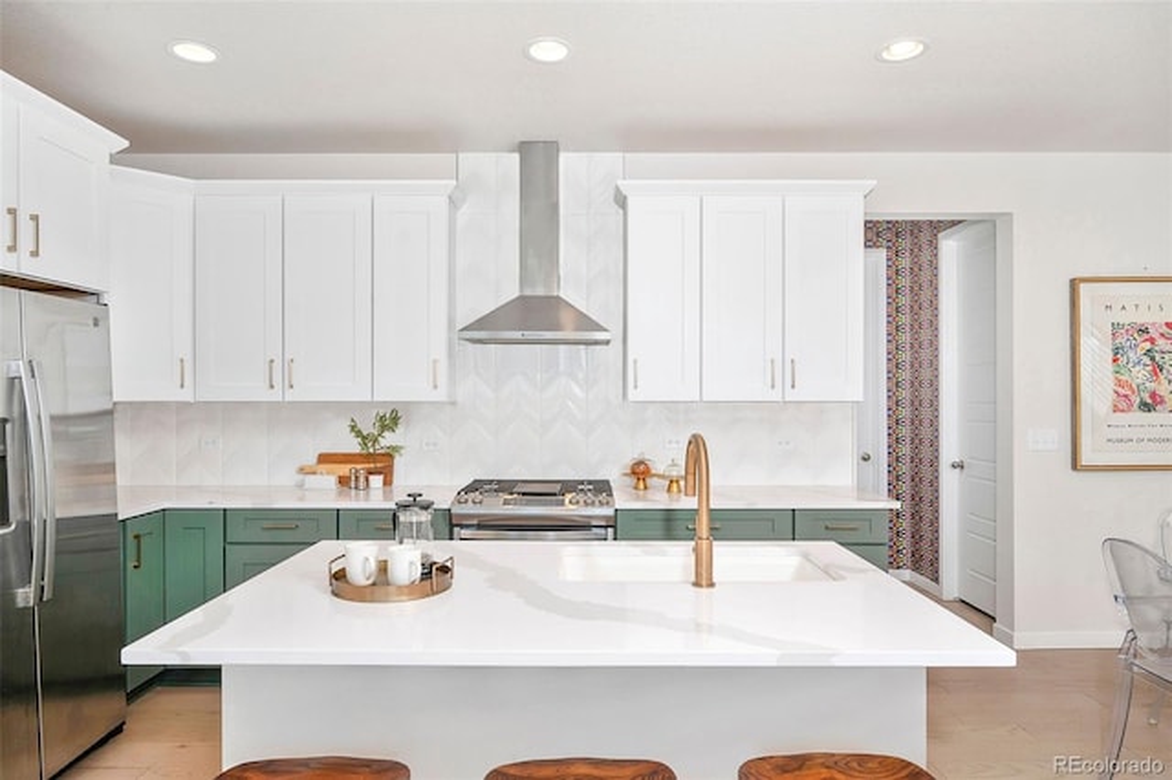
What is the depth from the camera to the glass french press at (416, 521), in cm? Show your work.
Edge pixels: (413, 492), (413, 543)
Actual size parallel to the image plane ≈ 13.6 cm
Size in the image = 543 - 492 = 51 px
Focal length ≈ 770 px
Depth = focal length * actual size / size in the image = 770 * 13.6 / 51 = 205.3 cm
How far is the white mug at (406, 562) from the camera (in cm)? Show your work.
Edge pixels: (404, 543), (404, 586)
Actual size parallel to the image plane ≈ 9.5 cm
Size in the image = 586 - 543 = 43 px
Depth = focal length * actual size / size in the image = 770 * 9.5 / 43 = 170.1 cm
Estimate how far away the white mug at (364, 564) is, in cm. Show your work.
Edge pixels: (361, 542), (361, 586)
Actual size parallel to the image plane ≈ 10.0 cm
Size in the image = 586 - 542 = 44 px
Depth = focal length * actual size / size in the image = 770 * 10.0 / 44 = 175.0 cm
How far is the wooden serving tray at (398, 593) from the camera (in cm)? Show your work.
Edge pixels: (327, 577), (453, 579)
Actual size parallel to the image plane ≈ 28.3 cm
Size in the image = sqrt((453 - 327)^2 + (579 - 577)^2) = 126 px
Depth = focal length * actual size / size in the image = 770 * 28.3 / 126 = 172.9 cm
